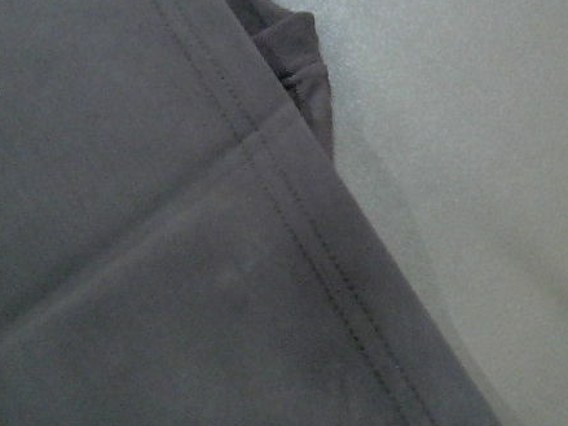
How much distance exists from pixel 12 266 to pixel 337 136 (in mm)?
109

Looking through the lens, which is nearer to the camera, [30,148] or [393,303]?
[393,303]

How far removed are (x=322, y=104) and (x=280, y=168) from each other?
2.5cm

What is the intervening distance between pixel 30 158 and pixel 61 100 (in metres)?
0.022

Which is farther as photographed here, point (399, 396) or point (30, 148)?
point (30, 148)

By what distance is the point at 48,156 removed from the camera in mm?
197

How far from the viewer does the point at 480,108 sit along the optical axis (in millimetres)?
183

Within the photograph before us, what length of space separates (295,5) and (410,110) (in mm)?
54

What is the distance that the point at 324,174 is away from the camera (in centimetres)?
18.2

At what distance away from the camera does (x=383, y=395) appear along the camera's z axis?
167mm

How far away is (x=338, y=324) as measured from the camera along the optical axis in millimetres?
173

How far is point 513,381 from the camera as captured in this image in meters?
0.165

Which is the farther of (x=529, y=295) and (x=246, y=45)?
(x=246, y=45)

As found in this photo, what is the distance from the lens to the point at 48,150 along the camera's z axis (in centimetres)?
19.7

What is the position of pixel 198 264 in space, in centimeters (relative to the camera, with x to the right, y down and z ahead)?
(-2.6, 1.6, 18.2)

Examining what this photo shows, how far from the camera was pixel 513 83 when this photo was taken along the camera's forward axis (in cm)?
18.3

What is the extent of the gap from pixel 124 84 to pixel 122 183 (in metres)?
0.034

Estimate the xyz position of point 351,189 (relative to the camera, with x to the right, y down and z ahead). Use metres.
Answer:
(0.021, -0.007, 0.183)

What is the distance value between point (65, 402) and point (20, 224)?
57 millimetres

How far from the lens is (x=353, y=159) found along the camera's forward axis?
185 millimetres

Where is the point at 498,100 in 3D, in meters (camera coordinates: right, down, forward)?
(0.067, -0.035, 0.183)
